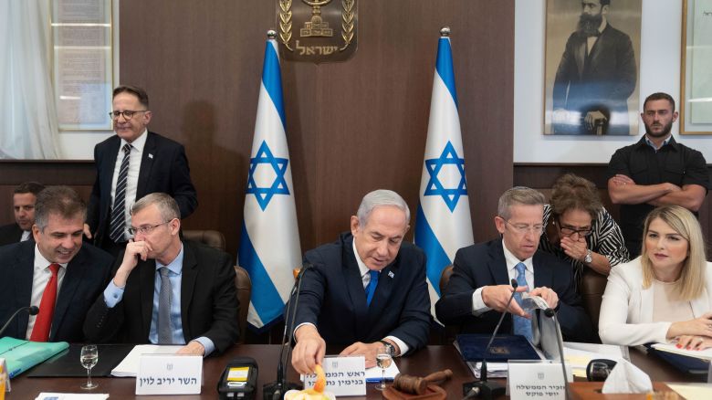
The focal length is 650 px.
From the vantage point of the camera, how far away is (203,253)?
266 centimetres

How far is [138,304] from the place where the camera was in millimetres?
2551

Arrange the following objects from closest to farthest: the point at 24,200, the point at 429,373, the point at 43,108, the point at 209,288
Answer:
1. the point at 429,373
2. the point at 209,288
3. the point at 24,200
4. the point at 43,108

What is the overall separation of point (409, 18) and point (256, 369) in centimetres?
290

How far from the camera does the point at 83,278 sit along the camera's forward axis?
104 inches

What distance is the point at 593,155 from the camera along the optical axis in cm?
476

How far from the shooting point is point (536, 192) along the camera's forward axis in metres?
2.71

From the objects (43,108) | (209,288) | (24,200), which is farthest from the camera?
(43,108)

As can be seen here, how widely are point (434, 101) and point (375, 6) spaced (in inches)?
29.6

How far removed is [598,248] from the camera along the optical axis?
326cm

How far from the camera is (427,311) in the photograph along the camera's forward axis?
98.9 inches

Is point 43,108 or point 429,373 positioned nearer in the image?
point 429,373

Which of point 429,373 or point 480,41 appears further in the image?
point 480,41

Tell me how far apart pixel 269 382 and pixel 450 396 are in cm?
52

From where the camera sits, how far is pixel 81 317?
259 centimetres

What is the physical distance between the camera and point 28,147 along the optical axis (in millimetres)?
4676

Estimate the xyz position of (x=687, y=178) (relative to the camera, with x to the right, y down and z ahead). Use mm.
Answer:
(2043, -132, 4031)

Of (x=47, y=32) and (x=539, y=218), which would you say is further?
(x=47, y=32)

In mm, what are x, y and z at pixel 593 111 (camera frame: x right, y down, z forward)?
(1722, -638, 4742)

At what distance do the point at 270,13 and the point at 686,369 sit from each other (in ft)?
10.7

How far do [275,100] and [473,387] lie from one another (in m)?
2.64

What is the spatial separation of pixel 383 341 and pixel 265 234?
1.85 m

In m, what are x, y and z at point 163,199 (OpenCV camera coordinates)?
(-0.77, 0.00, 2.62)
